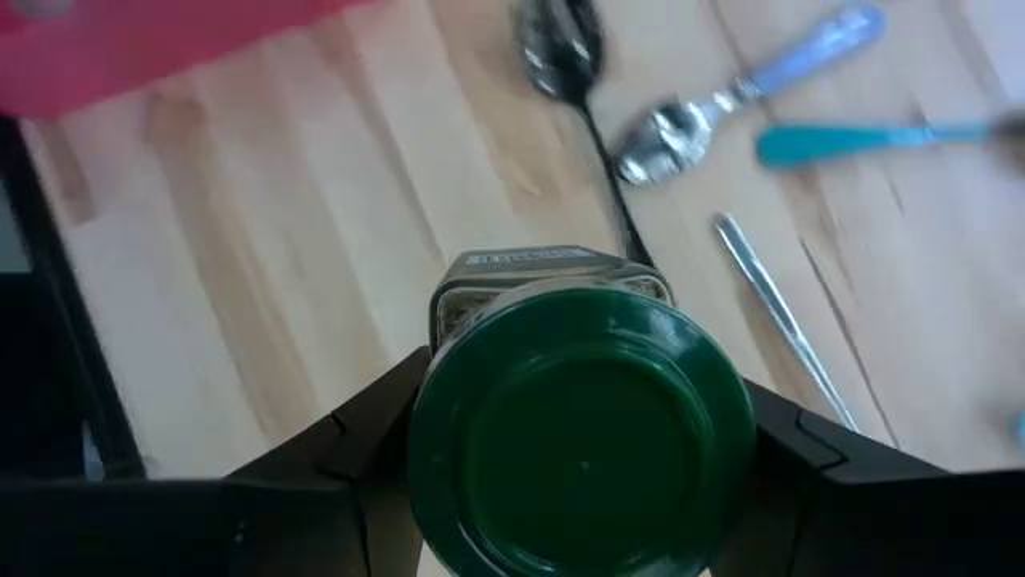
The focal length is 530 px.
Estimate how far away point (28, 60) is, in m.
0.238
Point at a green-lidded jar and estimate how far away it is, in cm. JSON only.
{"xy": [582, 427], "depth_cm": 6.8}
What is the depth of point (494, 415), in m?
0.067
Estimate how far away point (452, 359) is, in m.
0.068
